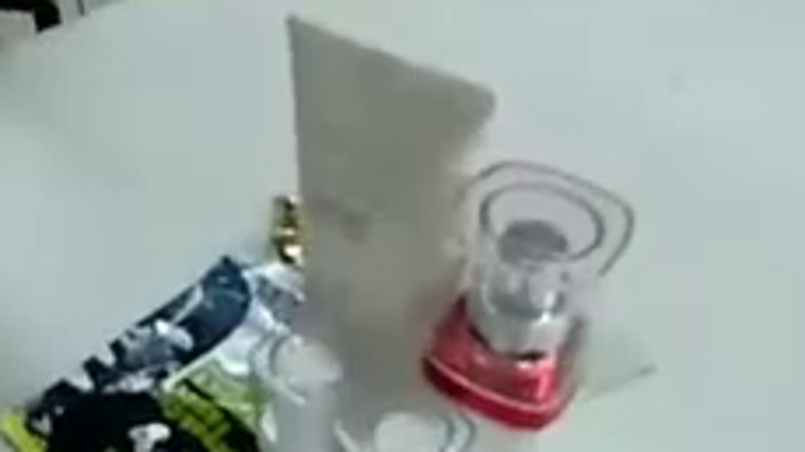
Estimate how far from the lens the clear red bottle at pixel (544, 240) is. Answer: Somewhere near 15.7 centimetres.
